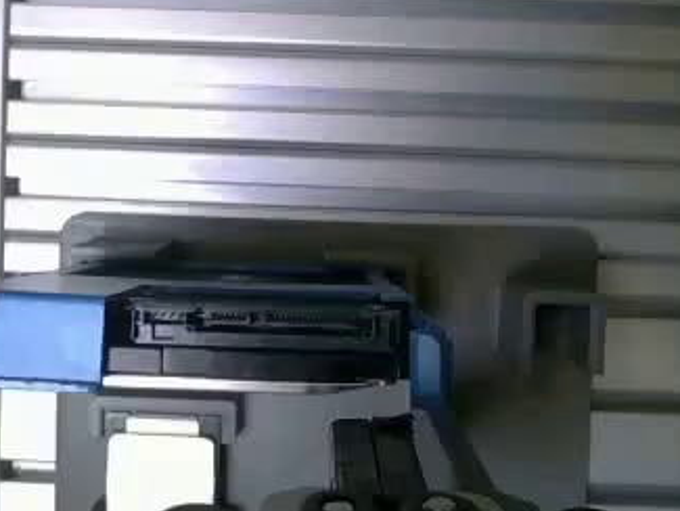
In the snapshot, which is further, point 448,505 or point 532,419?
point 532,419

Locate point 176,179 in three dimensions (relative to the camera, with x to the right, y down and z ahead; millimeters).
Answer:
(-66, -31, 334)

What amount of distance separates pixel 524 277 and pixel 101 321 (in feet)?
0.66

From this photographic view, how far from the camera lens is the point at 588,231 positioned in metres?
0.34

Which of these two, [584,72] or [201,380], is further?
[584,72]

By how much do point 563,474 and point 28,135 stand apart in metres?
0.26

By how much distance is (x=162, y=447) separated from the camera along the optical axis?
1.058ft

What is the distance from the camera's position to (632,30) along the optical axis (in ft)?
1.09

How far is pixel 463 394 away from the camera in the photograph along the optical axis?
1.115 ft

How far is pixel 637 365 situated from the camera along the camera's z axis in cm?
34.5

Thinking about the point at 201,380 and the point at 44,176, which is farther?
the point at 44,176

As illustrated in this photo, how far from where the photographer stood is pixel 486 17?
329 millimetres

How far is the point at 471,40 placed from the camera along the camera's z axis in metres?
0.33

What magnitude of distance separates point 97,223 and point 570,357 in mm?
194

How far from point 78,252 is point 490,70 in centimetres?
18.0

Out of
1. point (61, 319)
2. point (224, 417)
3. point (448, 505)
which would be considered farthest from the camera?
point (224, 417)

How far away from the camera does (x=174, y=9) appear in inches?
12.92

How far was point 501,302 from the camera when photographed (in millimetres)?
335

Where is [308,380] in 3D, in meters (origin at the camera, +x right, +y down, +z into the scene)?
(-0.007, 0.027, 0.186)

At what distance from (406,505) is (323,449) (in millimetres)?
220

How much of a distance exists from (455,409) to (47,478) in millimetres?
172

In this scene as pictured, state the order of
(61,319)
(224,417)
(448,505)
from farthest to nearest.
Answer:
(224,417) → (61,319) → (448,505)

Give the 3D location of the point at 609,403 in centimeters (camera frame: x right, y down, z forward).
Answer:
(11.0, 6.0, 34.7)
